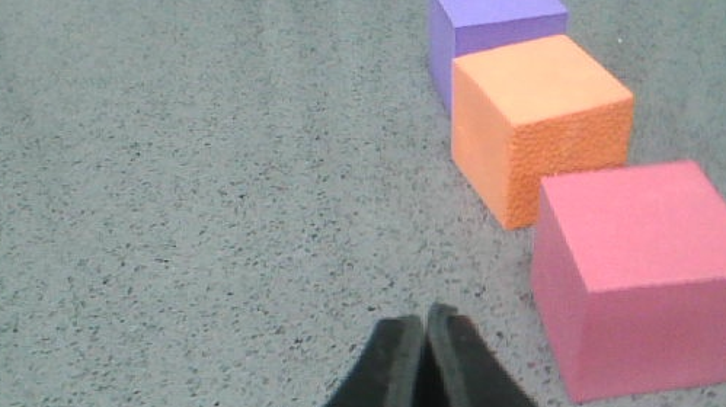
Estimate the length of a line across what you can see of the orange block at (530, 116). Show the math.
Physical span ~ 8.5 cm
Opposite edges: (457, 165), (604, 68)
Span in the image = sqrt((604 - 457)**2 + (165 - 68)**2) = 176 px
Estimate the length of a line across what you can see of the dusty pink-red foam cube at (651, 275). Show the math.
Physical span ~ 7.9 cm
Opposite edges: (637, 168), (666, 388)
Span in the image = sqrt((666 - 637)**2 + (388 - 168)**2) = 222 px
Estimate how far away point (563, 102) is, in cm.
30.0
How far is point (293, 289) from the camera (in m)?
0.302
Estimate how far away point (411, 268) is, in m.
0.310
